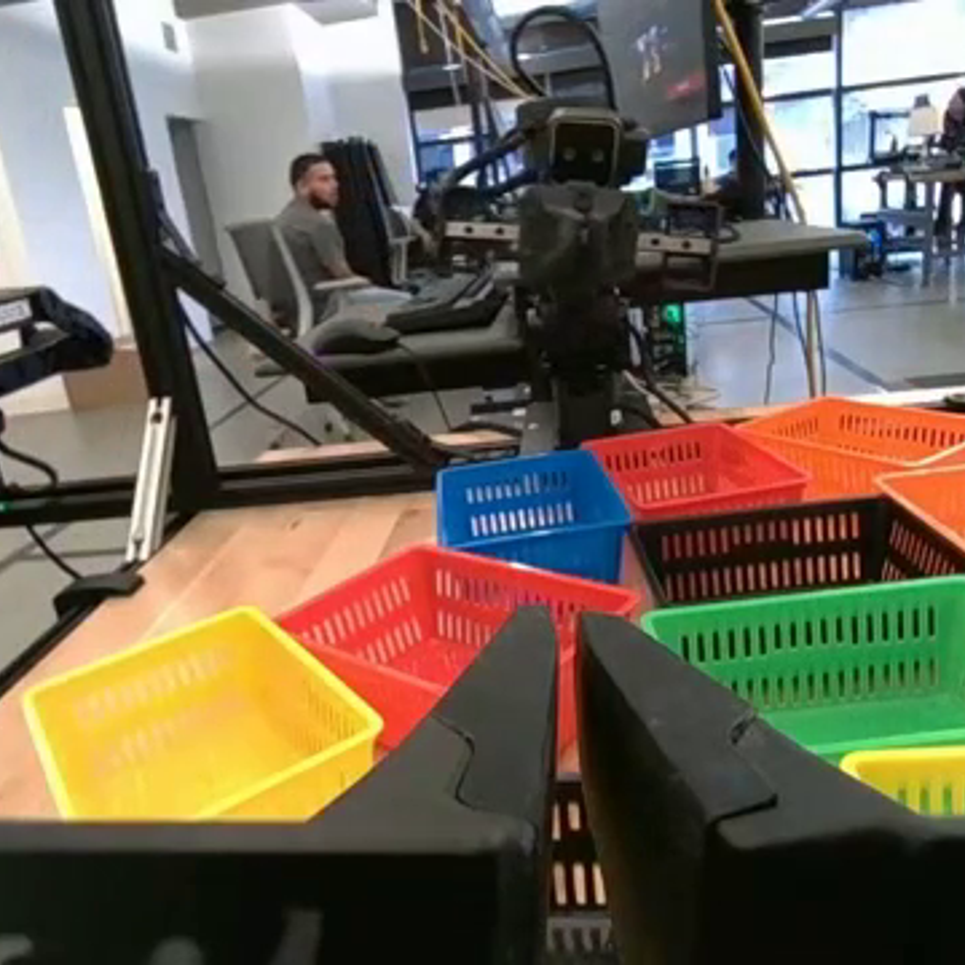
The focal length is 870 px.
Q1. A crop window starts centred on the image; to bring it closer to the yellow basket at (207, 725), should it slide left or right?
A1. Left

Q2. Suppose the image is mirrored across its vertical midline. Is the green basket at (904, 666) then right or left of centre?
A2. Left

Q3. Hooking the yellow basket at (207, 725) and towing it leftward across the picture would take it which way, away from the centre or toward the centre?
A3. Away from the centre

